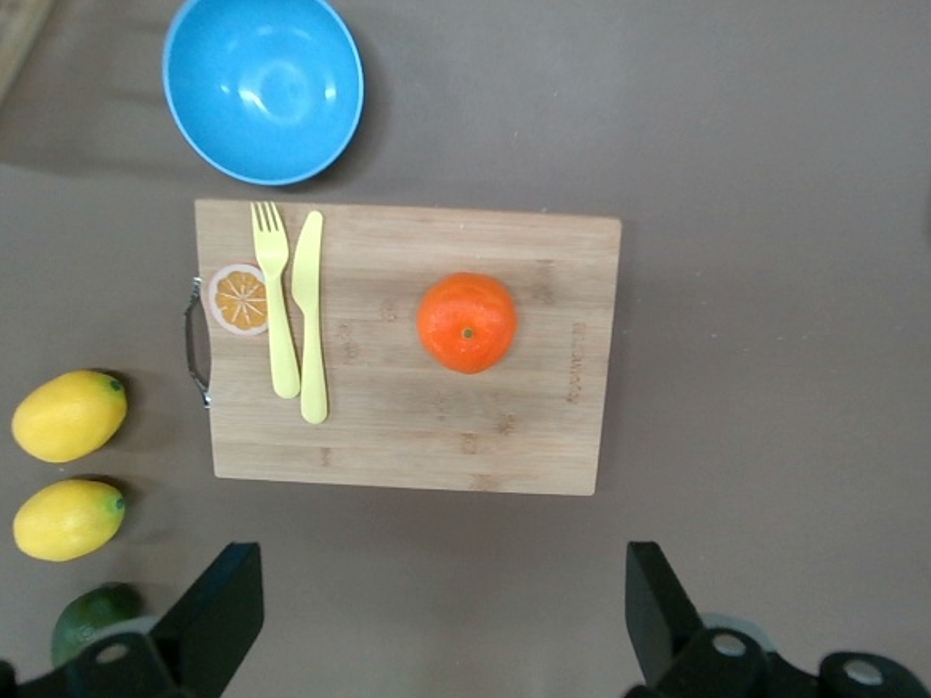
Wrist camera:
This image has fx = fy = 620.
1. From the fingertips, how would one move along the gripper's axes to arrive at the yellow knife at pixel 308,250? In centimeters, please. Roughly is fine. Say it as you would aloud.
Thirteen centimetres left / nine centimetres up / thirty-three centimetres forward.
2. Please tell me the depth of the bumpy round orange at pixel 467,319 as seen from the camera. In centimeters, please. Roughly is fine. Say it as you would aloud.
Forty-four centimetres.
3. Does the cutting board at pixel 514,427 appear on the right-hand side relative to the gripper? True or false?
True.
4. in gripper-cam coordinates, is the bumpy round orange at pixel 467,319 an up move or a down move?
Up.
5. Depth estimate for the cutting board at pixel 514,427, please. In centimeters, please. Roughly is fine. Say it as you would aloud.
Fifty-two centimetres.
